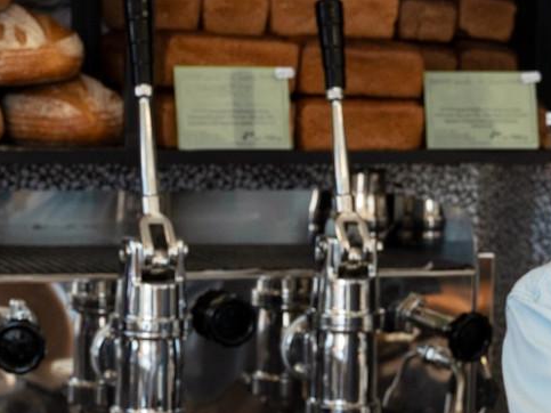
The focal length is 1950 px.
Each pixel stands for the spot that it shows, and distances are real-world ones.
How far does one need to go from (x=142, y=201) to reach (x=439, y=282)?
35cm

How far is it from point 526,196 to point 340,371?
2.45 ft

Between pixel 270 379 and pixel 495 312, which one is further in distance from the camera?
pixel 495 312

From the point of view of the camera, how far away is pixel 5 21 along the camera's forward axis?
7.48ft

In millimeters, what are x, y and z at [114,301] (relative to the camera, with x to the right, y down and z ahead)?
(-170, 103, 2146)

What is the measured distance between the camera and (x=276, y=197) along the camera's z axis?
8.15 ft

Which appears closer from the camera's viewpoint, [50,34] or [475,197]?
[50,34]

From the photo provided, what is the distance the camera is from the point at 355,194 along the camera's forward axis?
2.40 metres

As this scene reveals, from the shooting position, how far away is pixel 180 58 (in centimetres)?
230

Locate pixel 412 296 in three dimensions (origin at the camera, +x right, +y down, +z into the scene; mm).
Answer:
(157, 103, 2251)

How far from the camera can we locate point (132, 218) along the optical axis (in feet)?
7.97

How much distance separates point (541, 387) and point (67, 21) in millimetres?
1005

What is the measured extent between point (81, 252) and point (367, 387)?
0.39 m

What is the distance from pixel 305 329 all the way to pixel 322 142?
0.28 m

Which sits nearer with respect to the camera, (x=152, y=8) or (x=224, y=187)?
(x=152, y=8)

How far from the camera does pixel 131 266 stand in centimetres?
207

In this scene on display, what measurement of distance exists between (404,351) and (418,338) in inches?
0.9

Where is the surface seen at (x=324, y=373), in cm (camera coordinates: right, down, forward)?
(5, 18, 215)

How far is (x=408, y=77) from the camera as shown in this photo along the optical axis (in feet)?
7.83

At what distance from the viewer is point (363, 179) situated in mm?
2443

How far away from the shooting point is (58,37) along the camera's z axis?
7.48 feet
